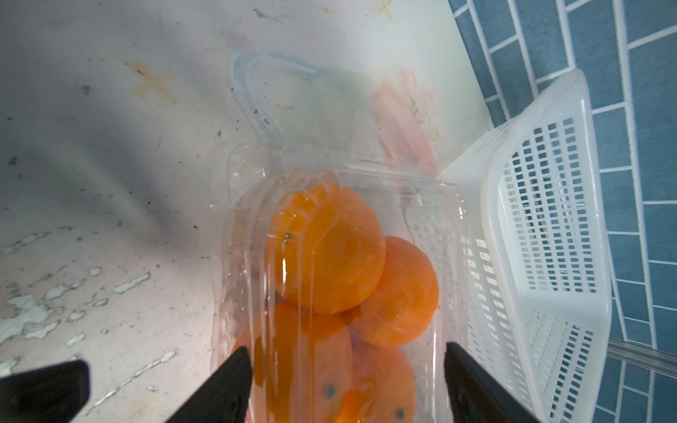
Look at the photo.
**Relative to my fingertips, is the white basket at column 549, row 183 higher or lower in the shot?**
Higher.

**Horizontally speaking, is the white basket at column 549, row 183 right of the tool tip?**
Yes.

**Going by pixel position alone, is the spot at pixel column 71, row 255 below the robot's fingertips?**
No.

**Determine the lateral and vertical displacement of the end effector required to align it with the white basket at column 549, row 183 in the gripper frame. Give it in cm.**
right: 29.7, down: 2.4

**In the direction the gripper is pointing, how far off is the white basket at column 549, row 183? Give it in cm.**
26.6

